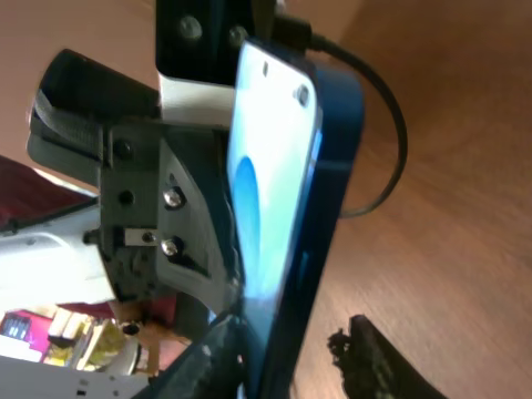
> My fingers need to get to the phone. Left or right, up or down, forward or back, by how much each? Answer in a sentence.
That's 0.0 centimetres right, 5.9 centimetres up and 0.5 centimetres back.
